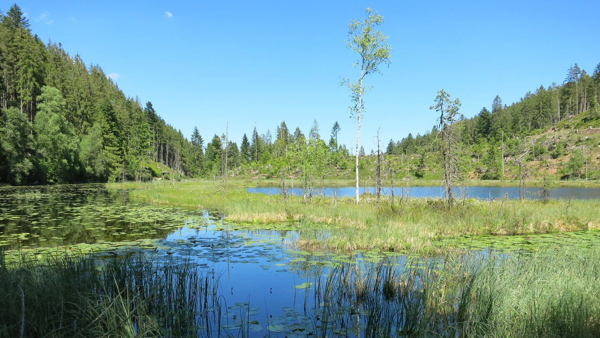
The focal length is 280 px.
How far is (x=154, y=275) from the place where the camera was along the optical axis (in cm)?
655

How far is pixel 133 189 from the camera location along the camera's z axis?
40.8 metres

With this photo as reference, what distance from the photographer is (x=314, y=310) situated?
16.8ft

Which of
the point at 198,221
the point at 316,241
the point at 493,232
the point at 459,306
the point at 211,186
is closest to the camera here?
the point at 459,306

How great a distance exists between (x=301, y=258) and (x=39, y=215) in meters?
16.8

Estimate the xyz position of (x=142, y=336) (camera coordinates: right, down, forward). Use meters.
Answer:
(-2.01, 2.13, 3.60)

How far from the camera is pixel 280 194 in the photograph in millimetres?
26625

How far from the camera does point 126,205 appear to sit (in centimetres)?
2217

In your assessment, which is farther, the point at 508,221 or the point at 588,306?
the point at 508,221

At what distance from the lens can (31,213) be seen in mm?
16828

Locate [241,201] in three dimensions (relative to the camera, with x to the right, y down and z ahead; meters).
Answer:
(-3.90, 2.16, 18.64)

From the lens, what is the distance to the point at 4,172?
3650 centimetres

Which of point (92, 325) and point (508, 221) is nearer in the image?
point (92, 325)

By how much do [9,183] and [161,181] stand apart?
2486 cm

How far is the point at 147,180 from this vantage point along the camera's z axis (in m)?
66.1

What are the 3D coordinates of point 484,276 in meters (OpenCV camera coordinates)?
(3.31, 1.93, 5.06)

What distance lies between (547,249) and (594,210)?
12.2 metres

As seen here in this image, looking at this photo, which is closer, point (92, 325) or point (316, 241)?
point (92, 325)

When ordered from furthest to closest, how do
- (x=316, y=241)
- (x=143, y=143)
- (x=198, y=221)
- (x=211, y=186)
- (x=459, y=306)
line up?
(x=143, y=143) > (x=211, y=186) > (x=198, y=221) > (x=316, y=241) > (x=459, y=306)

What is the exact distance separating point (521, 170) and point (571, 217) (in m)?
13.7

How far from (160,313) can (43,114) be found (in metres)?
56.2

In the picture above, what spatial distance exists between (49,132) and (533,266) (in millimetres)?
57649

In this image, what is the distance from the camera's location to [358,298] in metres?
5.76
